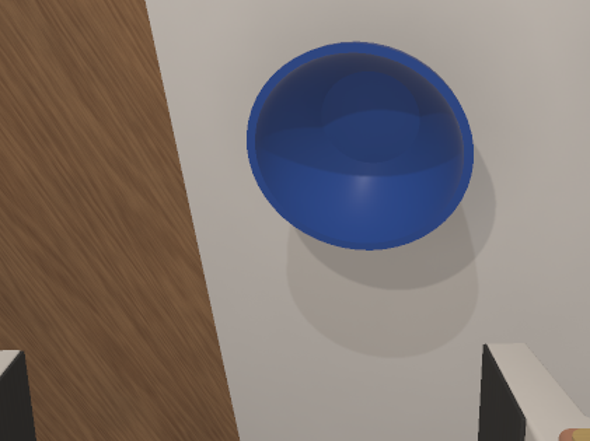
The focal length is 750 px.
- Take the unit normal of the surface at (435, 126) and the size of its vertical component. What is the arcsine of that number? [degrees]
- 36 deg
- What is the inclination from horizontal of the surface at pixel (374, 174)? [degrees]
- 51 deg
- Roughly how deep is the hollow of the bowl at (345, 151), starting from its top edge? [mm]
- 32mm
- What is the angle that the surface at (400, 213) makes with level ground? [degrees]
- 63 deg
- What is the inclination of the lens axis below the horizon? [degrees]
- 56 deg
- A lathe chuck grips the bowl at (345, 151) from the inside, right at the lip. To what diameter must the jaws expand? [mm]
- 75mm
